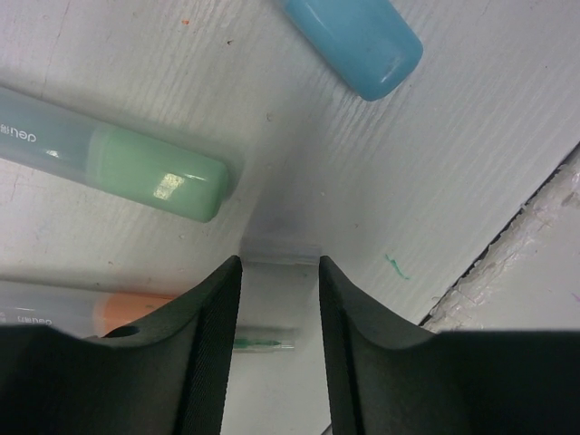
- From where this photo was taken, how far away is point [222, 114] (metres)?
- The camera is 0.127 meters from point [222, 114].
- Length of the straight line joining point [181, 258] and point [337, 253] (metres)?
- The distance is about 0.067 meters.
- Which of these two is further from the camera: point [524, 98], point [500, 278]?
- Point [500, 278] sits farther back.
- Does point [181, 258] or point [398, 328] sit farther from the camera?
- Point [181, 258], it's more distant.
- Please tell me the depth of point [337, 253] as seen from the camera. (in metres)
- That's 0.153 meters.
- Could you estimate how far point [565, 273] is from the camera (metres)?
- Estimated at 0.155 meters.
